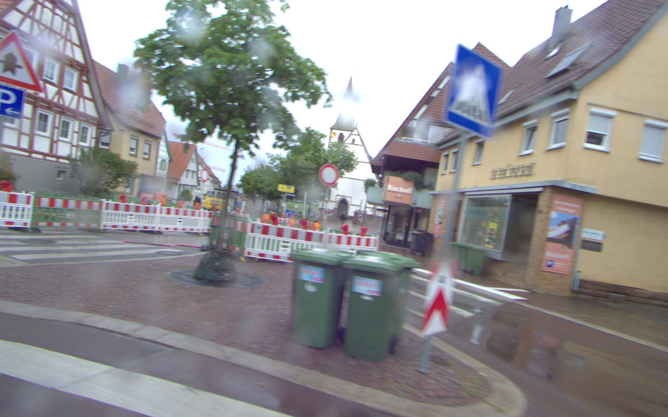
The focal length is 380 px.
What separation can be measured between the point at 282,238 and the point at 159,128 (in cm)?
2848

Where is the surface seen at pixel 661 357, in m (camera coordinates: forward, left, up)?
(6.15, -5.38, -2.36)

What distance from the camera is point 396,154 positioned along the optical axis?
85.4 ft

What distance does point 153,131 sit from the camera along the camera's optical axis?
106ft

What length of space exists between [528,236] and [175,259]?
39.8 ft

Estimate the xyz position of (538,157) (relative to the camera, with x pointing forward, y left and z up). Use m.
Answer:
(13.40, -7.12, 1.70)

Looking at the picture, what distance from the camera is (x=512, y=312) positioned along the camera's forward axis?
841 cm

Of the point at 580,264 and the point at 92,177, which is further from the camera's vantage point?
the point at 92,177

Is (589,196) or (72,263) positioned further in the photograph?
(589,196)

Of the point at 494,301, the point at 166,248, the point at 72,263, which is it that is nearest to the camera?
the point at 72,263

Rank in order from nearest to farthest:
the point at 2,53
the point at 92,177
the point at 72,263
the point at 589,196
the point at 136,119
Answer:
the point at 2,53, the point at 72,263, the point at 589,196, the point at 92,177, the point at 136,119

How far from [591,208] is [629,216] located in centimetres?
134

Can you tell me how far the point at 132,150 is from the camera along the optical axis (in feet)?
95.7

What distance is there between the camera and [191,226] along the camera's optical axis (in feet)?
62.3

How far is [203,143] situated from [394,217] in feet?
86.1

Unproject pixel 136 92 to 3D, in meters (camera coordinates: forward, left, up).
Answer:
(6.79, 3.40, 1.93)

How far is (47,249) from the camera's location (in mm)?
8881

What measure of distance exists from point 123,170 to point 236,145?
17211 mm

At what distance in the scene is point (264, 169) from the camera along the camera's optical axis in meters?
37.9

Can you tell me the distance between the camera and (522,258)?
14.2m

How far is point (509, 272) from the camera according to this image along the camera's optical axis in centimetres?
1425

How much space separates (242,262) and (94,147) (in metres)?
19.7

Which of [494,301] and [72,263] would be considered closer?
[72,263]
